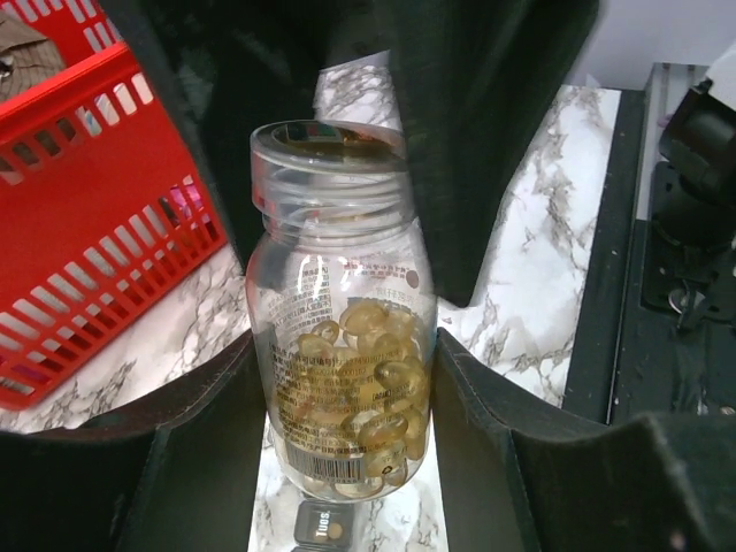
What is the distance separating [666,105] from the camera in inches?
22.09

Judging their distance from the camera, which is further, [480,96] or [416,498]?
[416,498]

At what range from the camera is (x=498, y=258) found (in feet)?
1.481

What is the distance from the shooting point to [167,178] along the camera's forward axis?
397 mm

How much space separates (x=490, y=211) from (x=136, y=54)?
0.097 meters

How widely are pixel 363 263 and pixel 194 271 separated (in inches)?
17.25

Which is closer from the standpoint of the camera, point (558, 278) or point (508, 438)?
point (508, 438)

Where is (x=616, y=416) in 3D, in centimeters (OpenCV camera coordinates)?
(19.1, 10.5, 34.7)

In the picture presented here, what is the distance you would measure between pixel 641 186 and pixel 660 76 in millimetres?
222

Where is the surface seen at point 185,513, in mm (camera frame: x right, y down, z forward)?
(-33, 41, 79)

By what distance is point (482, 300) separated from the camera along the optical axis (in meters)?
0.424

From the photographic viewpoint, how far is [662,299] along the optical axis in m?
0.394

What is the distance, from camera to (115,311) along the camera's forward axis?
1.398 ft

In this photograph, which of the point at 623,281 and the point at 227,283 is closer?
the point at 623,281

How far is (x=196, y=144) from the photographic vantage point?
0.117 metres

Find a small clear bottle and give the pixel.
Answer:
(342, 288)

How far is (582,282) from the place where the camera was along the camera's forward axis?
42.3cm

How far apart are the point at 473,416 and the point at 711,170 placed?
0.362 m
